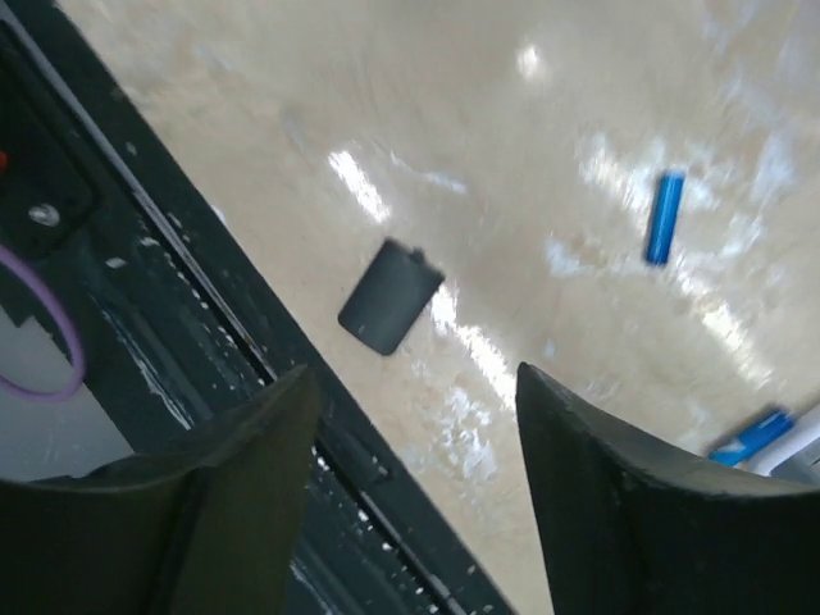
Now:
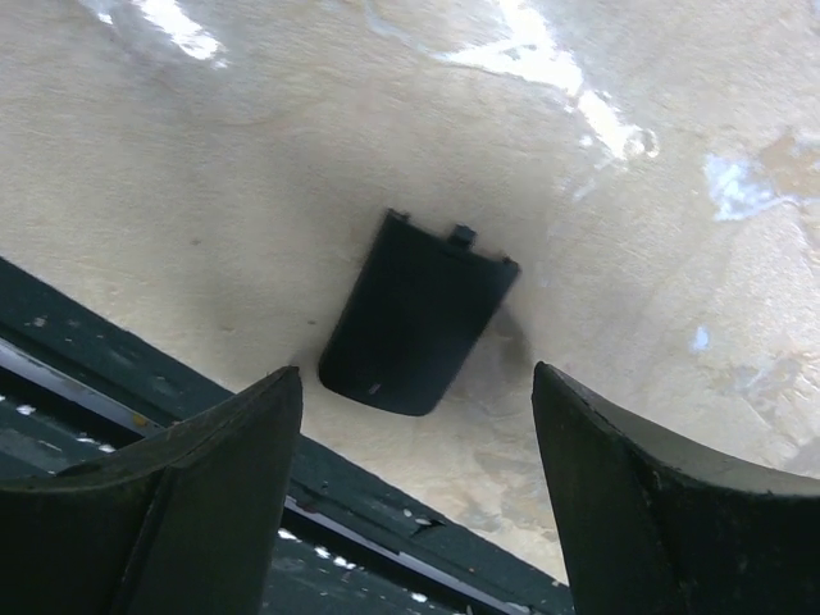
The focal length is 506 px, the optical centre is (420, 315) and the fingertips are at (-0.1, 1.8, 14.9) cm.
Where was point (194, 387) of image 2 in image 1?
[280, 326]
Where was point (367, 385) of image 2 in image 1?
[359, 325]
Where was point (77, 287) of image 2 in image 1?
[249, 254]
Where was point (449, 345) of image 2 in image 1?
[404, 313]
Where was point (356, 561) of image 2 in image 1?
[332, 467]
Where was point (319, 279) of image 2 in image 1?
[350, 267]
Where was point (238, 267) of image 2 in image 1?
[317, 253]
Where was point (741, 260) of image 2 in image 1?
[568, 302]
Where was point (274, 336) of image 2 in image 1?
[323, 293]
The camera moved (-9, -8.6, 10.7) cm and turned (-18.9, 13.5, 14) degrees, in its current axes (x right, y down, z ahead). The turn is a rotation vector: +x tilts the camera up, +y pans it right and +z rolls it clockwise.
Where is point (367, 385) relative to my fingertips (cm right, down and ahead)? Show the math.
In image 1: (359, 325)
Lens distortion: small
Without the rotation = (359, 325) rotated by (18.9, -13.5, -14) degrees = (209, 182)
Disparity in y = 182 − 385 = -203 px
Pixels from centre = 182 − 315 = -133 px
Depth = (focal length × move down − pixels from centre × move ahead) ÷ disparity = (506 × (-8.6) − (-133) × 10.7) ÷ (-203) = (-4351.6 − (-1423.1)) ÷ (-203) = -2928.5 ÷ (-203) = 14.4 cm
Right of the camera = (x − centre x) × depth ÷ focal length = (367 − 420) × 14.4 ÷ 506 = -1.5 cm
Down from the camera = (y − centre y) × depth ÷ focal length = (385 − 315) × 14.4 ÷ 506 = 2.0 cm
Offset = (right, down, depth) − fingertips = (-1.5, 2.0, 14.4) − (-0.1, 1.8, 14.9) = (-1.4, 0.2, -0.5) cm
Between the fingers? yes
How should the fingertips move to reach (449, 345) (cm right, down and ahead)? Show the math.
In image 1: (404, 313)
Lens distortion: small
Without the rotation = (404, 313) rotated by (18.9, -13.5, -14) degrees = (255, 157)
Disparity in x = 255 − 449 = -194 px
Pixels from centre = 255 − 420 = -165 px
Depth = (focal length × move right − pixels from centre × move ahead) ÷ disparity = (506 × (-9) − (-165) × 10.7) ÷ (-194) = (-4554 − (-1765.5)) ÷ (-194) = -2788.5 ÷ (-194) = 14.4 cm
Right of the camera = (x − centre x) × depth ÷ focal length = (449 − 420) × 14.4 ÷ 506 = 0.8 cm
Down from the camera = (y − centre y) × depth ÷ focal length = (345 − 315) × 14.4 ÷ 506 = 0.9 cm
Offset = (right, down, depth) − fingertips = (0.8, 0.9, 14.4) − (-0.1, 1.8, 14.9) = (0.9, -0.9, -0.5) cm
Between the fingers? maybe
